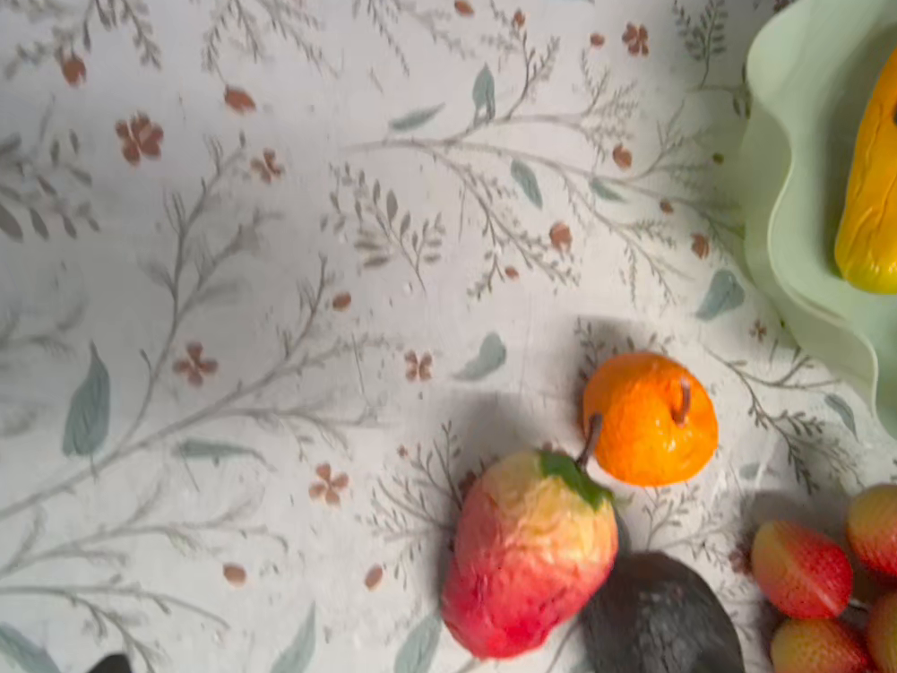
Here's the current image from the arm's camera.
Taking the top-left corner as the origin, which would have the maximum y pixel coordinate, the red strawberry-like fruit located at [799, 567] or the big orange located at [644, 395]?
Options: the big orange | the red strawberry-like fruit
Answer: the red strawberry-like fruit
To reach the avocado starting at the red strawberry-like fruit located at [799, 567], which would be the wrong way to move in the image, left or right?
Options: left | right
Answer: right
In a NumPy image array indexed as img[row, col] with row 0 at the top, is the row index of the avocado larger than that of the big orange located at [644, 395]?
Options: no | yes
Answer: yes
